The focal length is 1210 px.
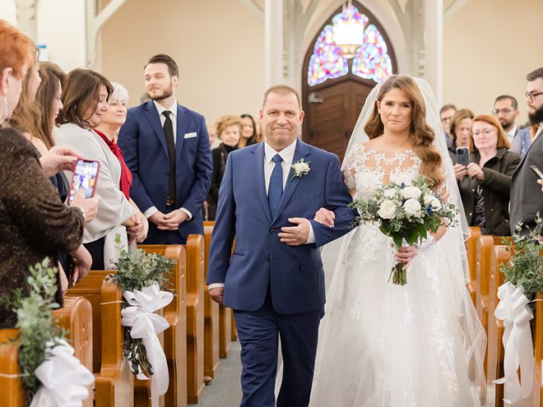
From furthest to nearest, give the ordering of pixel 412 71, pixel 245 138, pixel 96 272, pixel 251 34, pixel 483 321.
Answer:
pixel 251 34
pixel 412 71
pixel 245 138
pixel 483 321
pixel 96 272

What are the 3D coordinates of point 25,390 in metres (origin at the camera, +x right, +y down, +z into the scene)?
(-0.76, 0.58, 3.73)

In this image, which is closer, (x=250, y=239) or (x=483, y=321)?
(x=250, y=239)

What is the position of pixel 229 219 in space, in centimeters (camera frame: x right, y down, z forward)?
(-22, 9, 630)

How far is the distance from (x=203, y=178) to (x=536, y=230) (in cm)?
261

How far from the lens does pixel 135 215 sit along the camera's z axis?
6400 millimetres

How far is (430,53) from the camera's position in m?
15.4

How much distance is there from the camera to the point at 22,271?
3884 millimetres

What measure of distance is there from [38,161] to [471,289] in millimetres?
5116

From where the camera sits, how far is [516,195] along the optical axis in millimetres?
7281

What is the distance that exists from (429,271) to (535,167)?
3.16ft

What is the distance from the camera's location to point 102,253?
6.55 meters

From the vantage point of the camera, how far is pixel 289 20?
1616 centimetres

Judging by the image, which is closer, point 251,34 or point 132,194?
point 132,194

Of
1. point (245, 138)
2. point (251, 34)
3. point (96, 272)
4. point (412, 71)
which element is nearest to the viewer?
point (96, 272)

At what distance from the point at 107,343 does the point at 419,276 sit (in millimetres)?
1793

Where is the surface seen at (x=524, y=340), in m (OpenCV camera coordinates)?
(1.19, 0.64, 5.68)

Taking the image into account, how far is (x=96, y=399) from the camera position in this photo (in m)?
5.23

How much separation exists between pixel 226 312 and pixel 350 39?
8111 millimetres

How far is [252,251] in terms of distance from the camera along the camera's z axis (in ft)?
20.0

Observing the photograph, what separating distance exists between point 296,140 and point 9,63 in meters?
2.66

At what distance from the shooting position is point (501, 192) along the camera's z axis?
335 inches

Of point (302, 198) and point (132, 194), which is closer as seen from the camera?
point (302, 198)
